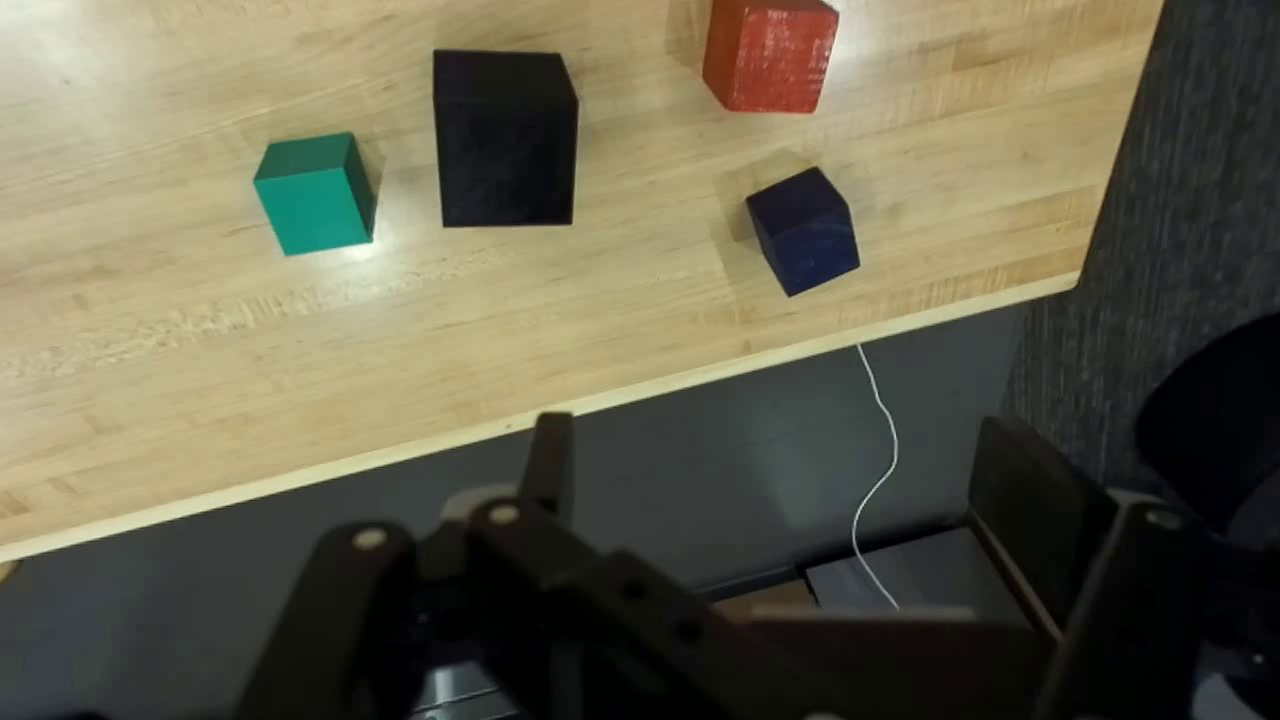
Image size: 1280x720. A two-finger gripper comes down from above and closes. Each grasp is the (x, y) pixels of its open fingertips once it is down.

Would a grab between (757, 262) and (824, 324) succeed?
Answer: No

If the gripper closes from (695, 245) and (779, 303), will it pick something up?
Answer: No

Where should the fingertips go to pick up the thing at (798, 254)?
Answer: [[741, 251], [857, 207]]

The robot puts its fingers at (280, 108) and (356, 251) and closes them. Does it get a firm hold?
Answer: Yes

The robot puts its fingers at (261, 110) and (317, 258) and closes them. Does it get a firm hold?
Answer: Yes

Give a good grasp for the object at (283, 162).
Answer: [[296, 106], [337, 256]]

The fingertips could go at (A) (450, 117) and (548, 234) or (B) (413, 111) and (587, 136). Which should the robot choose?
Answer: B

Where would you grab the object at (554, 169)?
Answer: [[414, 141], [587, 142]]

